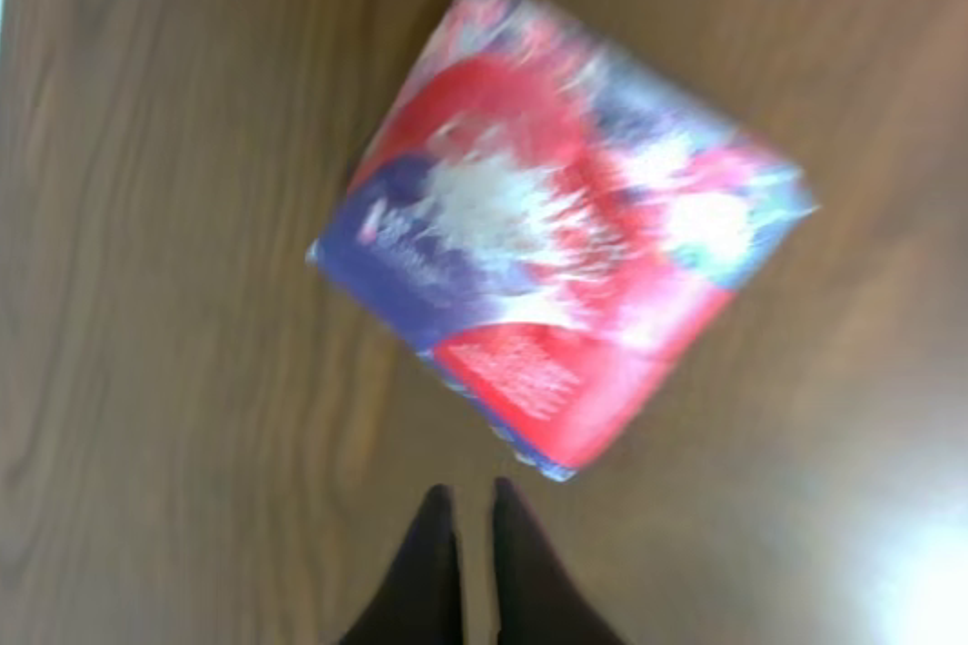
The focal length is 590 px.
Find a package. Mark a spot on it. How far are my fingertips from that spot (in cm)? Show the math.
Where the fingertips would meet: pixel (456, 532), depth ~ 9.5 cm
Package: pixel (562, 218), depth ~ 18.9 cm
Ahead = object depth - fingertip depth = 18.9 - 9.5 = 9.4 cm
Right of the fingertips ~ 3.3 cm
Down from the fingertips ~ -6.6 cm
Total distance = sqrt(ahead**2 + right**2 + down**2) = sqrt(9.4**2 + 3.3**2 + (-6.6)**2) = 12.0 cm
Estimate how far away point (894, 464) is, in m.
0.20
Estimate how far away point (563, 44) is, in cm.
18.9
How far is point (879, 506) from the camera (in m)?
0.20
